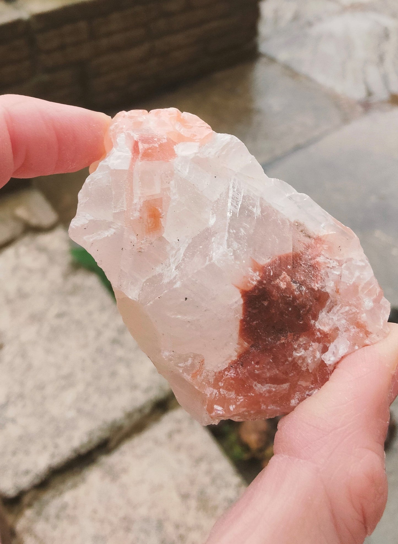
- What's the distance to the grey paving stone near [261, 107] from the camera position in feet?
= 5.1
